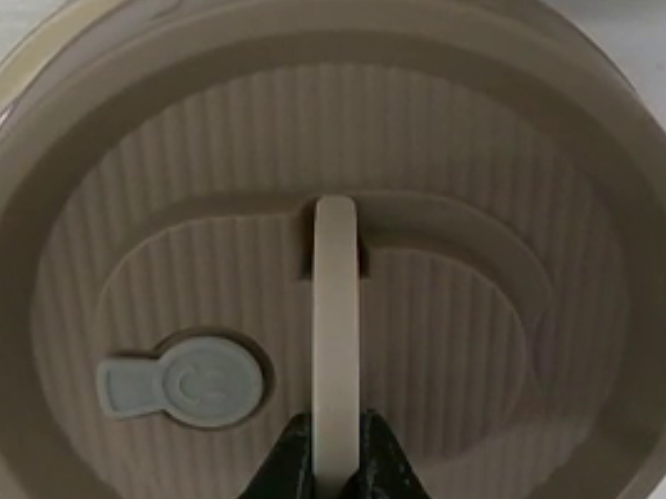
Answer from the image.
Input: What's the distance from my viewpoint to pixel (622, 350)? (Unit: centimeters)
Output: about 13.9 cm
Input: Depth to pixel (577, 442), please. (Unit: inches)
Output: about 5.8 in
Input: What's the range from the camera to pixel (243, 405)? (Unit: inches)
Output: about 5.7 in
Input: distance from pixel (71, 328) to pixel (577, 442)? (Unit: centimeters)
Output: about 7.8 cm
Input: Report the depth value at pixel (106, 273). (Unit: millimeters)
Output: about 140 mm
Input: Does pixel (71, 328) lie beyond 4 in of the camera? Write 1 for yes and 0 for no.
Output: 1
